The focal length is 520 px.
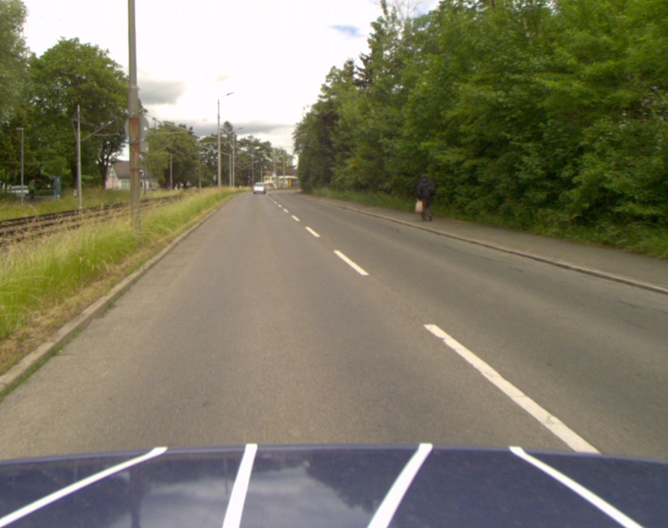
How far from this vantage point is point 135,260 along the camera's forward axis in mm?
10028

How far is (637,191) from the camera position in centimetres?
1107

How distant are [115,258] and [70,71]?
4680 centimetres

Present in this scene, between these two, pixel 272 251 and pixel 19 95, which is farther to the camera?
pixel 19 95

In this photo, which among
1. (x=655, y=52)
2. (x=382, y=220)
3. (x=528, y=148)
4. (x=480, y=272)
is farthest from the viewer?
(x=382, y=220)

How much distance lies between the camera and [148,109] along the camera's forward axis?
59024 mm

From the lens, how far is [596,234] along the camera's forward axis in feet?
41.4

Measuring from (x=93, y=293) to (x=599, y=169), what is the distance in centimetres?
1060

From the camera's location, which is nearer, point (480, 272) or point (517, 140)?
point (480, 272)

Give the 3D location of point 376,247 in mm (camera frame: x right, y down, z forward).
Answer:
(912, -434, 13080)

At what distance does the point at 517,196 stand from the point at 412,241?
3.38 meters

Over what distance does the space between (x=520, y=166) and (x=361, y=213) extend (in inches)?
466

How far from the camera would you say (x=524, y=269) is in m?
10.6

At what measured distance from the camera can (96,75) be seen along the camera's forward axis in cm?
4463

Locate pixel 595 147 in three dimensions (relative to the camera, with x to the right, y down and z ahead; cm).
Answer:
(587, -276, 1280)

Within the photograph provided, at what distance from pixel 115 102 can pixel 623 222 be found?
46728 millimetres

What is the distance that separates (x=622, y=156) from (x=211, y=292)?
369 inches

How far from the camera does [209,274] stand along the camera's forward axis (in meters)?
9.28

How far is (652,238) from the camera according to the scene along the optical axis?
11.3m

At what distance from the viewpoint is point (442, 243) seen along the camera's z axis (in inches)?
567

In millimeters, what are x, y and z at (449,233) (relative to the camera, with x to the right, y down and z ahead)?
(3257, -974, 16187)

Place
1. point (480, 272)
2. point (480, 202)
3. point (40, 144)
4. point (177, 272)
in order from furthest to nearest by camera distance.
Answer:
point (40, 144) > point (480, 202) > point (480, 272) > point (177, 272)

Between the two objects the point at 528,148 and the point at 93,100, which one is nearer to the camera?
the point at 528,148
